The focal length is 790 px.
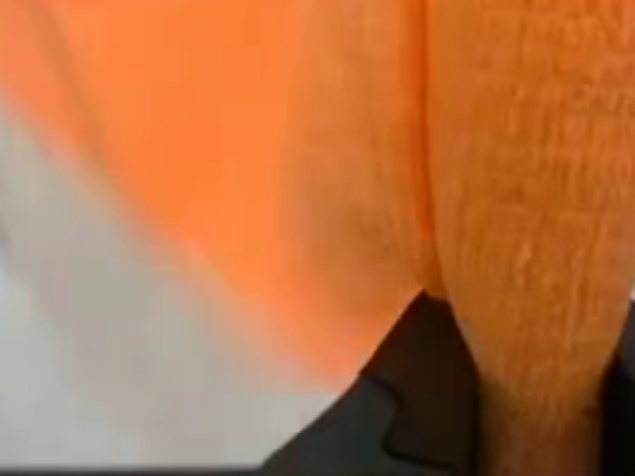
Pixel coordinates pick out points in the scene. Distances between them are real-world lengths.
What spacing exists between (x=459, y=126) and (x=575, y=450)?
34mm

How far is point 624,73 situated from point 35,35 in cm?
17.2

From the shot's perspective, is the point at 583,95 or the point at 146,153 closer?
the point at 583,95

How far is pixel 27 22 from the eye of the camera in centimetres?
20.5

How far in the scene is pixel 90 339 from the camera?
0.672 ft

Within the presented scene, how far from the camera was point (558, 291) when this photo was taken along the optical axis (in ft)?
0.238

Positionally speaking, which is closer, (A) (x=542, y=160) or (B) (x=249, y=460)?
(A) (x=542, y=160)

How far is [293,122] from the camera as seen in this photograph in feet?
0.660

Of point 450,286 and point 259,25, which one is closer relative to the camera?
point 450,286

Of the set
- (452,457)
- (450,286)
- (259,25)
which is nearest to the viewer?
(452,457)

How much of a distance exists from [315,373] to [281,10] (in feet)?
0.301

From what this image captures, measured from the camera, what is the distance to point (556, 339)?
0.242ft

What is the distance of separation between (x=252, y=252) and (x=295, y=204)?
1.6 centimetres

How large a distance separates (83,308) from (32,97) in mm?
53

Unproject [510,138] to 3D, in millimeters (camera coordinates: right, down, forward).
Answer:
(18, -9, 72)

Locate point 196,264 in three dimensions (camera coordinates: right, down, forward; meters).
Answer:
(-0.029, 0.006, 0.203)

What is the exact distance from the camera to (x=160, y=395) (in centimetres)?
20.4

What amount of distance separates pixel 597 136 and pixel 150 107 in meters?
0.152

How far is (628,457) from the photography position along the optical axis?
0.073 meters

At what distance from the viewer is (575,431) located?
7.5 centimetres

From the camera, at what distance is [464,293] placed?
0.080 metres

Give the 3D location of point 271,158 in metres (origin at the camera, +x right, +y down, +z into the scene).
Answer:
(-0.011, -0.020, 0.202)

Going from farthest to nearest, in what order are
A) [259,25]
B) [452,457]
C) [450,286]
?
[259,25]
[450,286]
[452,457]
